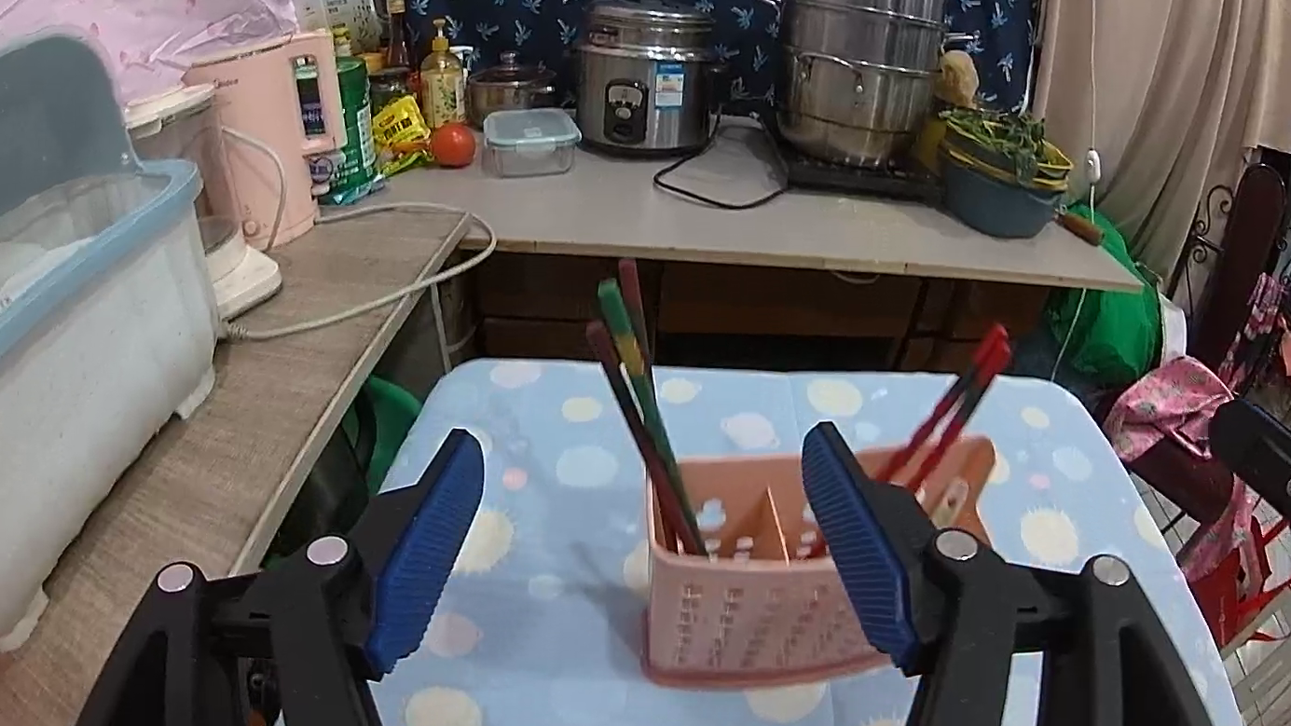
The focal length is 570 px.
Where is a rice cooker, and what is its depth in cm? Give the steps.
Pixel: (647, 77)
Edges: (577, 74), (713, 84)
Size in pixels = sqrt((713 - 577)^2 + (84 - 74)^2) = 136 px
True size ≈ 23.1 cm
Distance from the camera = focal length * true size / size in pixels = 570 * 23.1 / 136 = 96.8 cm
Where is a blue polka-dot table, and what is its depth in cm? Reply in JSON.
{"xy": [543, 702], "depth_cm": 26.5}
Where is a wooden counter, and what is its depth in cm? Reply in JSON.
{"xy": [264, 385], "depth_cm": 39.6}
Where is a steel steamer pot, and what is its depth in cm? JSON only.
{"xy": [861, 68], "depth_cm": 77.3}
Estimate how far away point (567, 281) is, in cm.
85.8
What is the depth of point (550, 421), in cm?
48.3
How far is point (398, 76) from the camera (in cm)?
92.2
